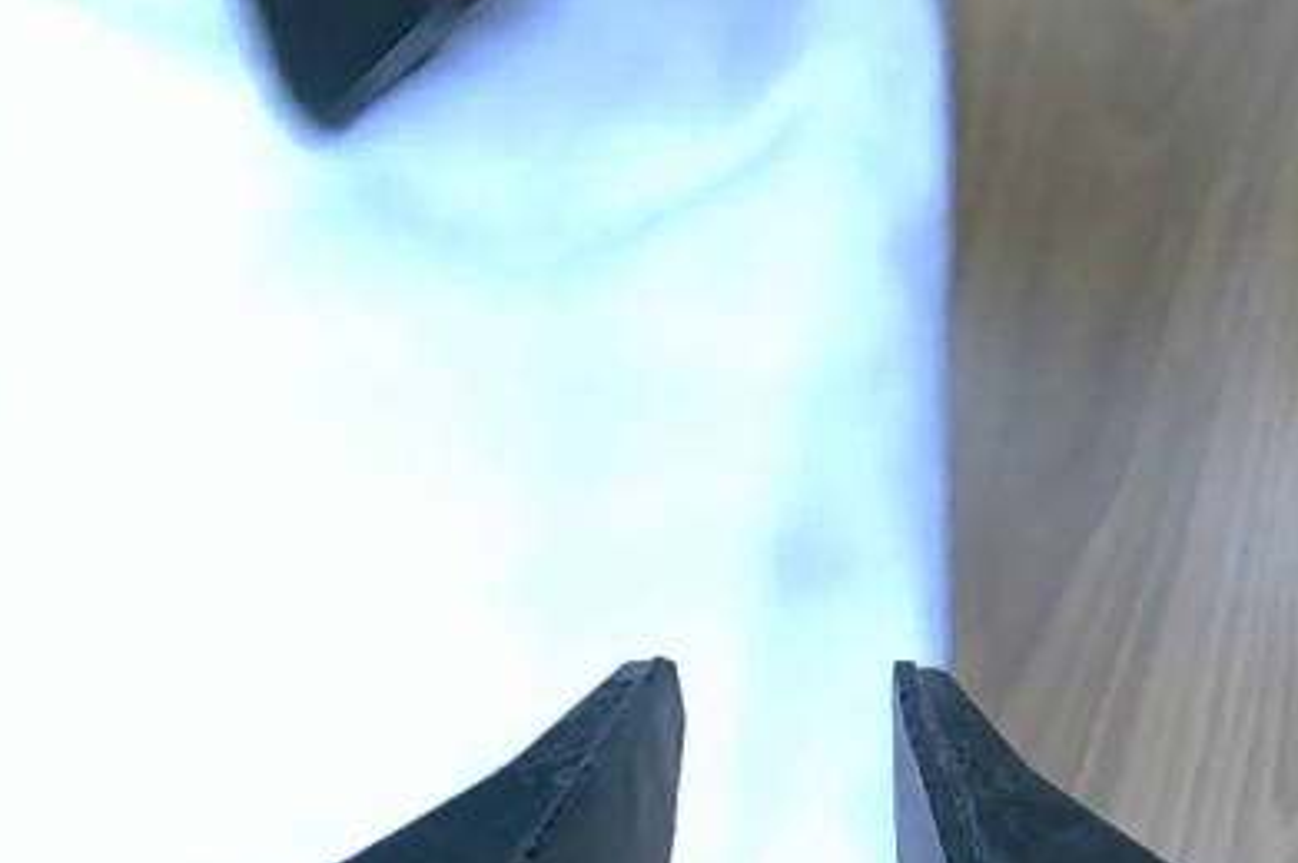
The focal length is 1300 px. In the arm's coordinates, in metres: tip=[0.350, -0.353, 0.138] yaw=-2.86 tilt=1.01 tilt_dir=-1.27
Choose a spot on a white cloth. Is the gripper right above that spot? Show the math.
White cloth: at (486, 396)
Spot straight below the gripper: (830, 694)
Offset right in the picture ~ -0.074 m
Offset up in the picture ~ 0.064 m
Picture right, in the arm's axes = (cos(yaw), sin(yaw)) = (cos(-2.86), sin(-2.86)) = (-0.961, -0.278)
Picture up, in the arm's axes = (-sin(yaw), cos(yaw)) = (0.278, -0.961)
Move = offset right * picture right + offset up * picture up = -0.074 * (-0.961, -0.278) + 0.064 * (0.278, -0.961) = (0.089, -0.041) m
New position = tip + move = (0.350, -0.353) + (0.089, -0.041) = (0.439, -0.394) m
Length of the move = sqrt(0.089**2 + (-0.041)**2) = 0.098 m
Lined up (within 0.02 m)? 0.098 >= 0.02, so no
